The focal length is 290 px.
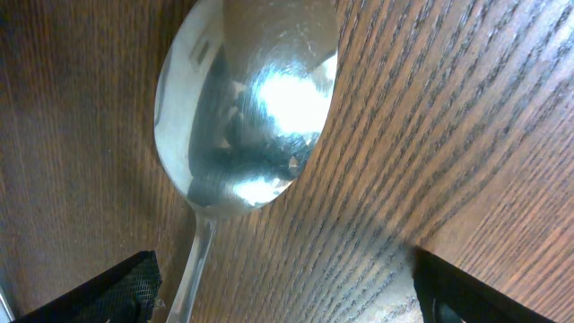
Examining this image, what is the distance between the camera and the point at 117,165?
0.315ft

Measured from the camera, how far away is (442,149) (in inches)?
3.07

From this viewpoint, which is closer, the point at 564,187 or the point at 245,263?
the point at 564,187

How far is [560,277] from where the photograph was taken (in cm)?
8.9

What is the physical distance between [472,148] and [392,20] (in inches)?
1.56

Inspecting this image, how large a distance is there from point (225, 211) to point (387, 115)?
1.97 inches

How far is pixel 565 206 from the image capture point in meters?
0.080

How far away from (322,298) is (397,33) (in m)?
0.091

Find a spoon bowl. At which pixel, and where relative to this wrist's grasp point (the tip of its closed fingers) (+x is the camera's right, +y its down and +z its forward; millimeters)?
[247, 100], offset (-9, -49, -27)

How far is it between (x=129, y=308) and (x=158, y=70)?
0.067 meters

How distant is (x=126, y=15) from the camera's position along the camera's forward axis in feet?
0.247

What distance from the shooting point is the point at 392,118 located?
7.7 centimetres

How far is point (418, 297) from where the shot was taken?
3.66 inches

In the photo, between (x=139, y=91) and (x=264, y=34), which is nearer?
(x=264, y=34)

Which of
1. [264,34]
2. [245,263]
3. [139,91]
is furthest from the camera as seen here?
[245,263]

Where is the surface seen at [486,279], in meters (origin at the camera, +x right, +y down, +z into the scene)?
(0.066, 0.039, 0.093)

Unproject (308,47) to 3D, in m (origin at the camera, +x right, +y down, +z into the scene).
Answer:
(0.006, -0.026, 0.066)

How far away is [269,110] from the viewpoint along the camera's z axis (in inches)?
2.72
